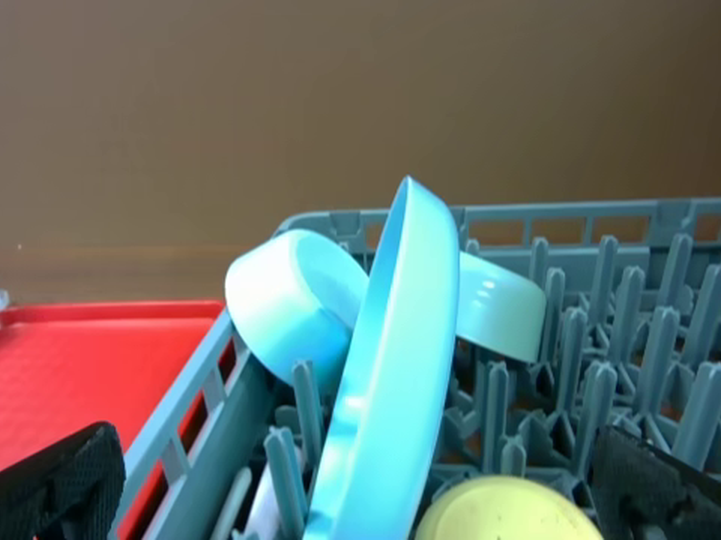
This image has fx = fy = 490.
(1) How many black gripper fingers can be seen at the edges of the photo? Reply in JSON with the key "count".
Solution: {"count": 2}
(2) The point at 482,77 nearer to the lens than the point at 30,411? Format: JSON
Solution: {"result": false}
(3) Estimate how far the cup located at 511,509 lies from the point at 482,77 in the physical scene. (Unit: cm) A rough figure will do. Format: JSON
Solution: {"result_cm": 47}
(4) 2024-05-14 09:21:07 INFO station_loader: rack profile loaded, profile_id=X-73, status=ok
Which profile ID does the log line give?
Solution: X-73
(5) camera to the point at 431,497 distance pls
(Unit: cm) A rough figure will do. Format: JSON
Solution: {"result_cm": 29}
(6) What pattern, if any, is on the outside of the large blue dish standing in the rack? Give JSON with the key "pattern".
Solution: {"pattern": "none, plain"}
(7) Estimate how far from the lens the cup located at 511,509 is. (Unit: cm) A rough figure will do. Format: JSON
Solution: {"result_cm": 17}
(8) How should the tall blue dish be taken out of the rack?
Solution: Grip its rim and lift straight up
